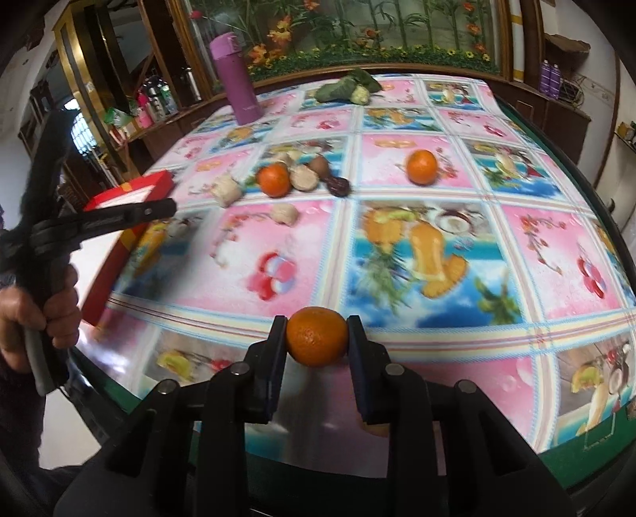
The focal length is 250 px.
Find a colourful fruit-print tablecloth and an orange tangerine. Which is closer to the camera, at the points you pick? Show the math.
Colourful fruit-print tablecloth: pixel (437, 247), depth ≈ 16.8 cm
Orange tangerine: pixel (317, 336), depth ≈ 10.1 cm
Depths: 10.1 < 16.8
Closer to the camera: orange tangerine
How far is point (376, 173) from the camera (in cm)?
24.1
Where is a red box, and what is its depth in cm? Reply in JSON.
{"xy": [131, 191], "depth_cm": 32.6}
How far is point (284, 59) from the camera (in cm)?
101.0
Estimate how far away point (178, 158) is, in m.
0.43
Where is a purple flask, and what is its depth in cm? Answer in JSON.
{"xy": [235, 80], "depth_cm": 38.3}
